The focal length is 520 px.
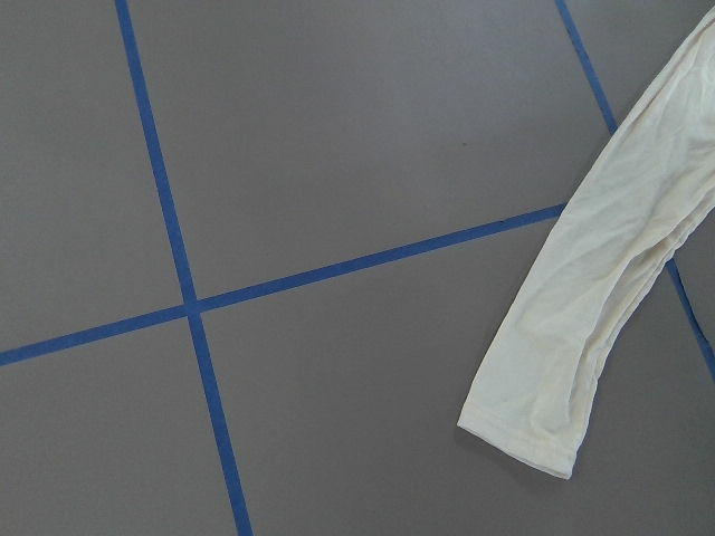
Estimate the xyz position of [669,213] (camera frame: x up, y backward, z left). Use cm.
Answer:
(5.0, -45.1, -27.1)

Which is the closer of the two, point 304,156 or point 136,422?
point 136,422

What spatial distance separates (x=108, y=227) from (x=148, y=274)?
0.050 meters

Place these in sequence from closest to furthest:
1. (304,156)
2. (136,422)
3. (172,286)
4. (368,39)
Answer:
(136,422) < (172,286) < (304,156) < (368,39)

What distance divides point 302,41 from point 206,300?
245 mm

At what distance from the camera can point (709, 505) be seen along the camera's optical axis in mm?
408

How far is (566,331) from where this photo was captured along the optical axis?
0.414m

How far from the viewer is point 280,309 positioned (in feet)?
1.338

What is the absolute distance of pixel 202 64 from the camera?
0.448 meters

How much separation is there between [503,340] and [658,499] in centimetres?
17.3

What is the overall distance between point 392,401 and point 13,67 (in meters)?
0.415

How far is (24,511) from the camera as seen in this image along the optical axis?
1.175 feet

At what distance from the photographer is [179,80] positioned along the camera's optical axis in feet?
1.452

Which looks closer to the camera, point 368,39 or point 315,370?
point 315,370

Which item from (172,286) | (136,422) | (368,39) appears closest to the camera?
(136,422)

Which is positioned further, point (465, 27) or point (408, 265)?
point (465, 27)

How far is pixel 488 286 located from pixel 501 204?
74mm

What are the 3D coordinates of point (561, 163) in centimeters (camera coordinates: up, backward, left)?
(9.6, -46.3, -18.1)

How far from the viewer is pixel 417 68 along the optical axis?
0.470 metres

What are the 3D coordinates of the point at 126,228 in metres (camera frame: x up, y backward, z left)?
(0.034, -0.410, 0.182)

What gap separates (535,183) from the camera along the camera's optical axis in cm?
45.6

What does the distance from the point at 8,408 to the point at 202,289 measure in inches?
6.25

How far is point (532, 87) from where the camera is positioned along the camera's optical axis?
478 millimetres
